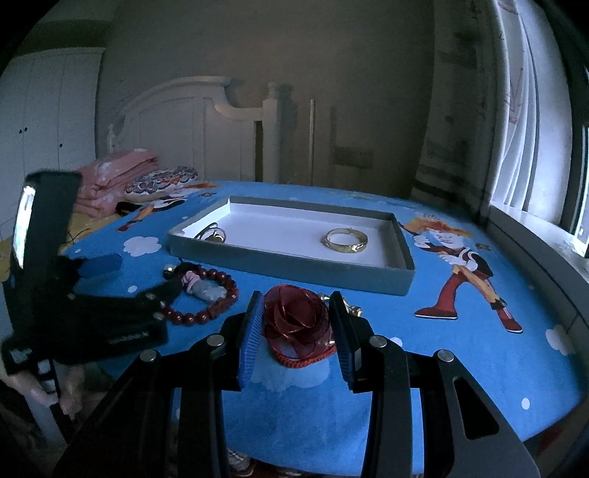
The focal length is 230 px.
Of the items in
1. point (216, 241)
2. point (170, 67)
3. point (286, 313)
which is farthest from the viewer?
point (170, 67)

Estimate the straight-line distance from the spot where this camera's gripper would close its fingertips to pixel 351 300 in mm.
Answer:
103

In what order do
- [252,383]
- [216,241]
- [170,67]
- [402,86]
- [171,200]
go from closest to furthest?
[252,383] → [216,241] → [171,200] → [402,86] → [170,67]

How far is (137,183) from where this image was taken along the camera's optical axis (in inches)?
31.09

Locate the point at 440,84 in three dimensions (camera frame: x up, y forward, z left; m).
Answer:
(0.574, 0.541, -0.518)

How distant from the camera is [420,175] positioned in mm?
706

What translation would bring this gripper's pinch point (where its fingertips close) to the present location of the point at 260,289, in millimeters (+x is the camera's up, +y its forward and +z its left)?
(-11, 97, 38)

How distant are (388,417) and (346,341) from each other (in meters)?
0.04

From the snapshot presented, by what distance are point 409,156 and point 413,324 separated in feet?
3.13

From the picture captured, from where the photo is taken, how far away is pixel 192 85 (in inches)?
37.67

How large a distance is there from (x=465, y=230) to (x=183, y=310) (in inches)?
20.98

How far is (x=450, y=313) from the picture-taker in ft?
0.62

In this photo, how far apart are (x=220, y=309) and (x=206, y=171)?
1.18m

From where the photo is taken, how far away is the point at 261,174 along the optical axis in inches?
43.47

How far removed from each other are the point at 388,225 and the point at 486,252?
21.2 cm

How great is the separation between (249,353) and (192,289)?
0.521 ft

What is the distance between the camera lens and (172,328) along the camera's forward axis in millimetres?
169

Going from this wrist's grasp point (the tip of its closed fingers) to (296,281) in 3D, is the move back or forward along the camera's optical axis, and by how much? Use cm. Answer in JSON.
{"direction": "forward", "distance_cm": 11.0}

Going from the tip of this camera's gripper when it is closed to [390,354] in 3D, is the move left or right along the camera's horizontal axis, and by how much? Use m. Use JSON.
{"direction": "right", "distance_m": 0.029}

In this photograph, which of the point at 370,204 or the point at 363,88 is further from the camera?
the point at 363,88

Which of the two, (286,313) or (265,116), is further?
(265,116)

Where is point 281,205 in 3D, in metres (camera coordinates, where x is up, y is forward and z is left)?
(0.065, 0.391, 0.026)

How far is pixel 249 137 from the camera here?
3.406 feet

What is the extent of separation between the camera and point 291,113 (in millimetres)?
963

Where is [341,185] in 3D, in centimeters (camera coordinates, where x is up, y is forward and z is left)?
(27.7, 104.6, -21.3)

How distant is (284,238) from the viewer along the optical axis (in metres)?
0.33

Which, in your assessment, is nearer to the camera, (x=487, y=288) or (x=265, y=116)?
(x=487, y=288)
